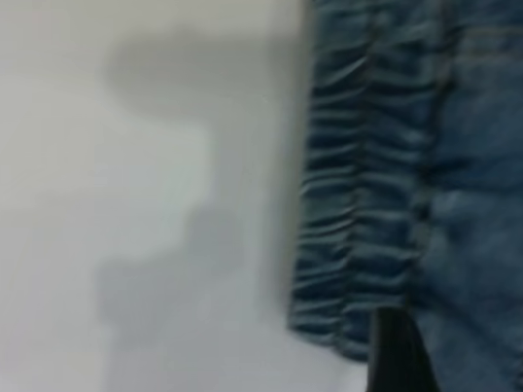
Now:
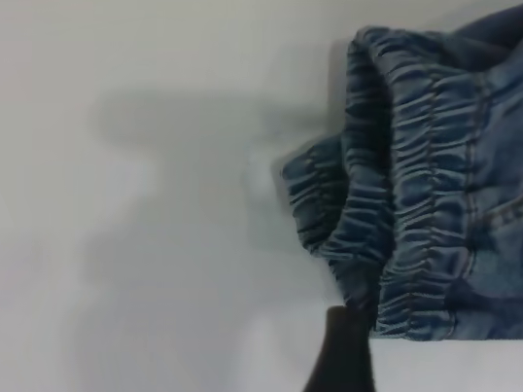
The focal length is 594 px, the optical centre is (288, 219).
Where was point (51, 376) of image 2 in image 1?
out of view
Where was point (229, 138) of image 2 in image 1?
out of view
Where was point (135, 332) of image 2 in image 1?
out of view
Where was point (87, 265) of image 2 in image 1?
out of view
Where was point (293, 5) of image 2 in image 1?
out of view
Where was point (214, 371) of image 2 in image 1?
out of view
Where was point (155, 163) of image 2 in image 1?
out of view
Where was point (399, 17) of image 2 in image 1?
out of view
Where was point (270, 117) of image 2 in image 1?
out of view
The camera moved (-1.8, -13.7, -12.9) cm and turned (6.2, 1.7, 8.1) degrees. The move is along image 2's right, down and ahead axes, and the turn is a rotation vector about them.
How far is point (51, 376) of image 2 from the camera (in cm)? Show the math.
Same point in image 1: out of view, so can't triangulate
Depth ≈ 31.1 cm
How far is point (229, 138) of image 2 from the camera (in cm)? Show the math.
Same point in image 1: out of view, so can't triangulate
Depth ≈ 31.9 cm
